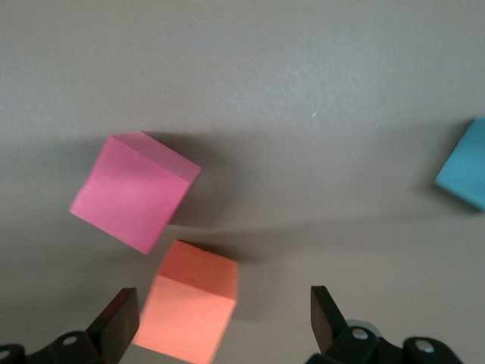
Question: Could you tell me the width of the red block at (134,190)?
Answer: 5.9 cm.

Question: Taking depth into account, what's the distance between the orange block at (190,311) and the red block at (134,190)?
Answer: 9.7 cm.

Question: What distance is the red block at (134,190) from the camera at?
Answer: 19.2 cm.

